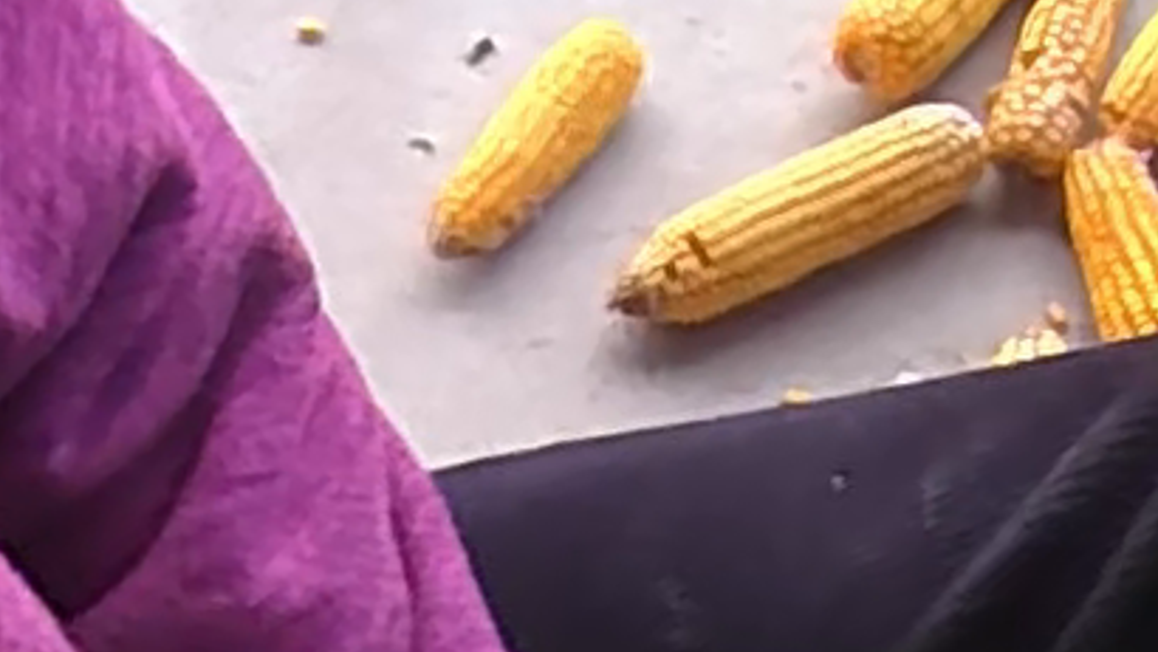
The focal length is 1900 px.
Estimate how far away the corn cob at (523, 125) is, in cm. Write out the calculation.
Edges: (630, 33), (434, 254)
Actual size ~ 13.1 cm
Size in pixels = sqrt((630 - 434)**2 + (254 - 33)**2) = 295 px
Distance = focal length * actual size / size in pixels = 1900 * 13.1 / 295 = 84.4 cm
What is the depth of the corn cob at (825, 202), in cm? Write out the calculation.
Edges: (613, 303), (986, 136)
Actual size ~ 17.4 cm
Size in pixels = sqrt((986 - 613)**2 + (303 - 136)**2) = 409 px
Distance = focal length * actual size / size in pixels = 1900 * 17.4 / 409 = 80.8 cm
